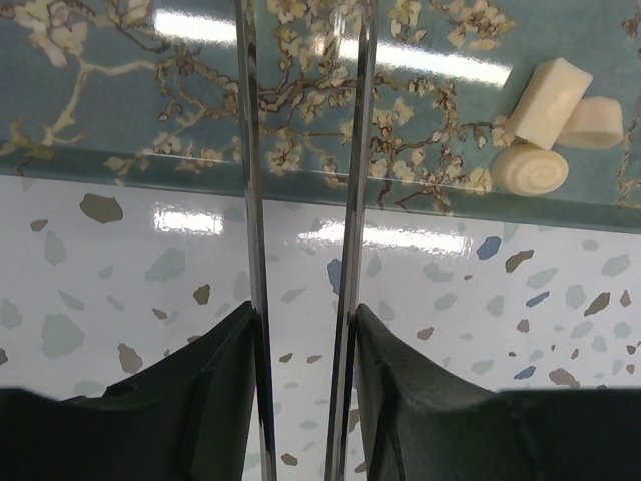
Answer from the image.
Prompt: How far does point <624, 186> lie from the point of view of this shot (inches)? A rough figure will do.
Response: 9

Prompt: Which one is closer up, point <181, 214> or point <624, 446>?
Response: point <624, 446>

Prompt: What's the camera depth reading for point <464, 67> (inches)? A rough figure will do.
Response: 7

